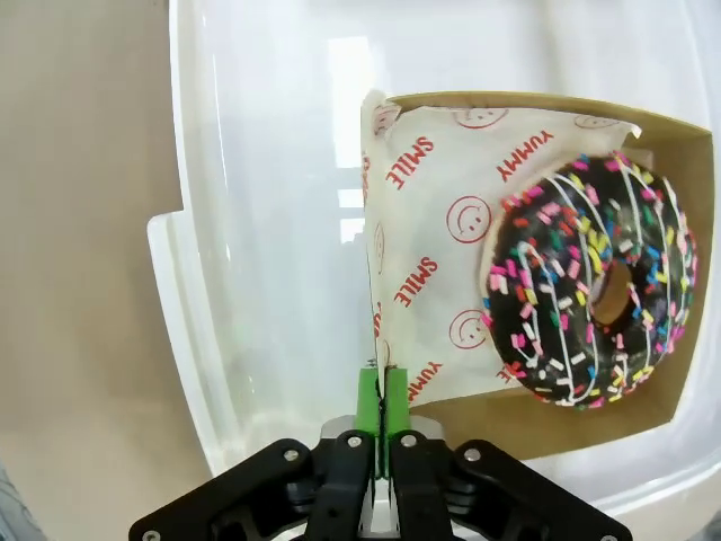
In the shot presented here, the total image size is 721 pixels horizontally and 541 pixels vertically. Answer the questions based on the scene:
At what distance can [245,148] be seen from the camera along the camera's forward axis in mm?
145

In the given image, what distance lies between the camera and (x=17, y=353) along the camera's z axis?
184 mm

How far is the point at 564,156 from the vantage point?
13.2 centimetres

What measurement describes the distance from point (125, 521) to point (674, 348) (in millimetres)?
334

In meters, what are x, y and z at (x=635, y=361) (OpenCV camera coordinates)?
(0.102, 0.030, 0.126)

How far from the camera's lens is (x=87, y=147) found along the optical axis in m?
0.15

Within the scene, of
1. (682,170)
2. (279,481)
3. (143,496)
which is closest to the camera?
(279,481)

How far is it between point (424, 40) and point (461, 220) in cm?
7.0

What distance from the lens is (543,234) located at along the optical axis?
122 mm

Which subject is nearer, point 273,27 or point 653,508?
point 273,27

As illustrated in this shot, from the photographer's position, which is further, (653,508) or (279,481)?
(653,508)

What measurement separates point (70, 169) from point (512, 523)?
223 millimetres

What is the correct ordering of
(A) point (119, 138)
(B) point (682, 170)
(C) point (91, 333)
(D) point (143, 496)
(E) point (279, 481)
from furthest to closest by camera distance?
1. (D) point (143, 496)
2. (C) point (91, 333)
3. (A) point (119, 138)
4. (B) point (682, 170)
5. (E) point (279, 481)

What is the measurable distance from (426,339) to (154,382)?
133 millimetres

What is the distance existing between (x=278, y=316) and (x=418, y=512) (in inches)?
4.03

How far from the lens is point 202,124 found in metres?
0.14

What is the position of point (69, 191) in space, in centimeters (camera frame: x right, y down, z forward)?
(-14.2, -4.3, 16.0)

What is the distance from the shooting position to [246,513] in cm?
8.5

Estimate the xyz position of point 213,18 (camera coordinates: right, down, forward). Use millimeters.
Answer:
(-59, -103, 131)

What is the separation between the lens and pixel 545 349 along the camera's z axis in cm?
12.9

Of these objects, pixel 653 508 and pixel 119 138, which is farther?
pixel 653 508

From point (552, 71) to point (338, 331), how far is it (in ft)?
0.45

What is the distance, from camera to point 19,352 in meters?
0.18
